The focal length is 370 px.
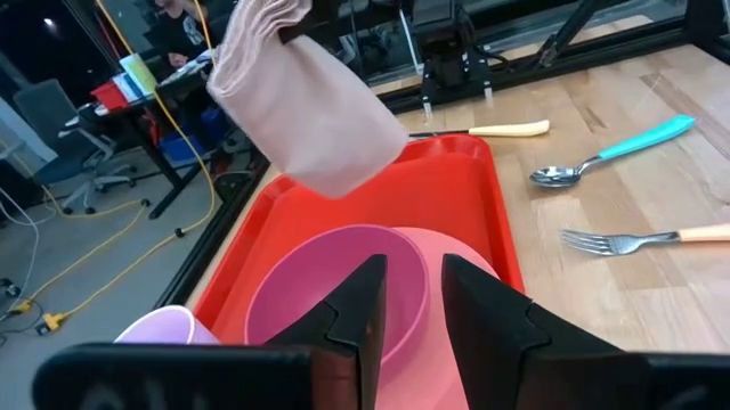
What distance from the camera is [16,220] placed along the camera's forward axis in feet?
12.199

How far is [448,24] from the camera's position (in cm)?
57.6

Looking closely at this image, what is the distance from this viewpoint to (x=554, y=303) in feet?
1.020

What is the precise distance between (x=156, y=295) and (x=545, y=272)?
7.272 feet

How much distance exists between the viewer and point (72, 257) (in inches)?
109.21

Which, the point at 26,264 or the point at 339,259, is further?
the point at 26,264

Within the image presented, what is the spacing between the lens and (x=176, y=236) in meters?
2.509

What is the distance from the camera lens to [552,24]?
84.5 centimetres

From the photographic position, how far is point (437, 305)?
0.338 m

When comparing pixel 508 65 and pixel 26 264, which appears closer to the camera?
pixel 508 65

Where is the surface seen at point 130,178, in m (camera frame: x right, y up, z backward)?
(-2.331, 0.304, -3.593)

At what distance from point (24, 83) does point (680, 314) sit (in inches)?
201.60

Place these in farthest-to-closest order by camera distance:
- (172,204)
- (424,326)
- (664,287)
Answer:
(172,204)
(664,287)
(424,326)

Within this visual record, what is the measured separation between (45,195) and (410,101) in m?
4.634

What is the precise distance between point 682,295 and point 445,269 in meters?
0.294

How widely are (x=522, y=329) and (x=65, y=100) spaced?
434.8cm

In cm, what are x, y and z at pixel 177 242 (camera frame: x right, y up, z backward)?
(-127.2, -21.9, -244.7)

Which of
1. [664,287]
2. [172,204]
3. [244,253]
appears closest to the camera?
[664,287]

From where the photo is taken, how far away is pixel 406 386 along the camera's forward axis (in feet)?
0.946

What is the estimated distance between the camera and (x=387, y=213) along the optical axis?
1.564 feet

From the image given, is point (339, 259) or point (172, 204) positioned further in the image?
point (172, 204)

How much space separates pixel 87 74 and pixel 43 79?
1.461ft

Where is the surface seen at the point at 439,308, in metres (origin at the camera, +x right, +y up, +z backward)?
(0.065, -0.090, -0.335)
